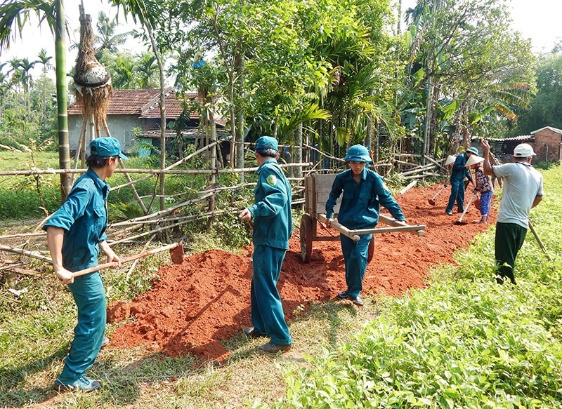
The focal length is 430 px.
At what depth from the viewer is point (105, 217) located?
326cm

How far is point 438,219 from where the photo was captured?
9.83 metres

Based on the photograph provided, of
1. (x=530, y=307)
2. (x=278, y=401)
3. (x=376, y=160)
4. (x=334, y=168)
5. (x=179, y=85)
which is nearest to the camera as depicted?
(x=278, y=401)

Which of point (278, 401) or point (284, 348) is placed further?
point (284, 348)

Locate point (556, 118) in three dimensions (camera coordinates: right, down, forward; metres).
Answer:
(23.08, -7.17, 36.09)

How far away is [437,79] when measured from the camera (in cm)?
1764

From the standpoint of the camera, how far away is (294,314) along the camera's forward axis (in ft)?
15.2

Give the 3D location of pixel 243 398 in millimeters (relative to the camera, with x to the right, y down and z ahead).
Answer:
(-277, 1431, 3182)

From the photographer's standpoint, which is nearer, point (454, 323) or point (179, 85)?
point (454, 323)

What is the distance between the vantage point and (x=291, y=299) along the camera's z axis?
4.95 metres

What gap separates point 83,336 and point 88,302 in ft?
0.82

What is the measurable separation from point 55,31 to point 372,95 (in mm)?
9402

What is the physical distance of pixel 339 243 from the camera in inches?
285

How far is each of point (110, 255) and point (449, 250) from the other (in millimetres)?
5512

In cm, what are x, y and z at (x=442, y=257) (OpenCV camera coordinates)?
(252, 82, 671)

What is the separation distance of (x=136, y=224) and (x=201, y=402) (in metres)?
3.23

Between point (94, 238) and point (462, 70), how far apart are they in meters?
16.8

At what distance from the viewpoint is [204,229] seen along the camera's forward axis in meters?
6.68

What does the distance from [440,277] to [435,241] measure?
6.50ft

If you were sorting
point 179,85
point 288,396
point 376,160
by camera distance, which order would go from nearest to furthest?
point 288,396 < point 179,85 < point 376,160

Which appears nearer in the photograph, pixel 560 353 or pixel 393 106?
pixel 560 353

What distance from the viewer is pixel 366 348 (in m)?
2.94

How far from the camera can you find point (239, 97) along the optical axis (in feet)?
22.5
